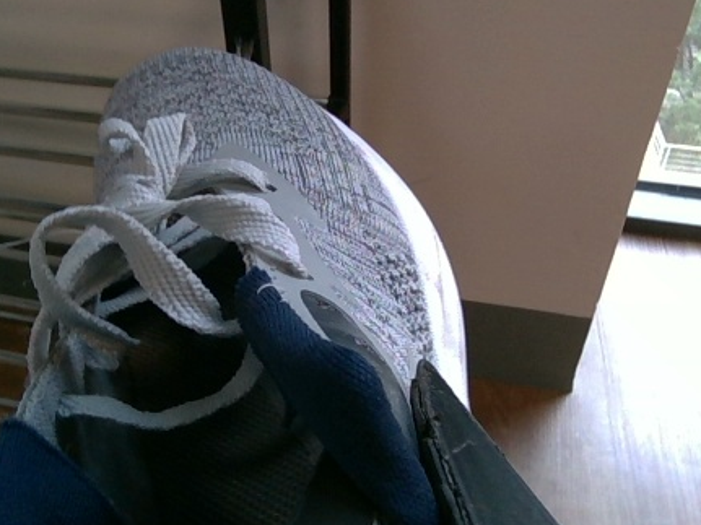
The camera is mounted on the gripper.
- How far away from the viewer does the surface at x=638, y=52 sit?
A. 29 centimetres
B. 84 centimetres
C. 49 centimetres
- C
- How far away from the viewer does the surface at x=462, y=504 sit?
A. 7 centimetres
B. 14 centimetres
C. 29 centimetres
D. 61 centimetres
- A
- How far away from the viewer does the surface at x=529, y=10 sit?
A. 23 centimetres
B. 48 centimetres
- B
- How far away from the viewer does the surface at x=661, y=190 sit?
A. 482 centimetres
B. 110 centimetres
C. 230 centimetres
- B
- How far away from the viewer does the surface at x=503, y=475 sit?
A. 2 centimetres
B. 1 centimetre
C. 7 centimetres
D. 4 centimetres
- C
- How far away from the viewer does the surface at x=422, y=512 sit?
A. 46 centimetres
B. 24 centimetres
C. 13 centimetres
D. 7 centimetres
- D
